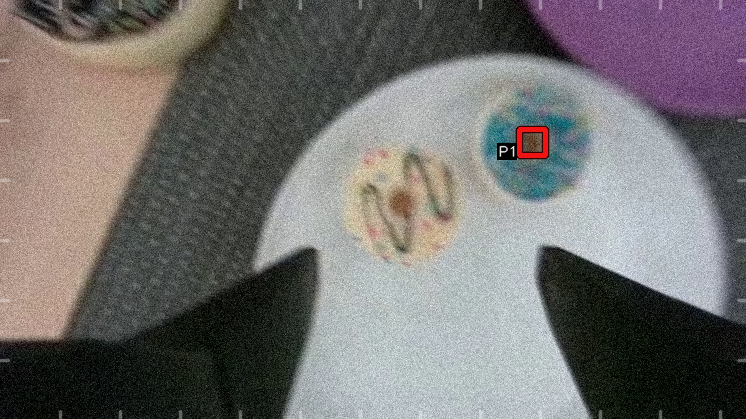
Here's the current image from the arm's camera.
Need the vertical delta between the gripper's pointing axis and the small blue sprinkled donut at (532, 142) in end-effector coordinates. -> up 0.020 meters
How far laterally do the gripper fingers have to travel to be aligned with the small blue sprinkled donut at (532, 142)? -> right 0.045 meters
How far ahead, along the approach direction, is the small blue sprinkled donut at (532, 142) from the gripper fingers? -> 0.064 meters
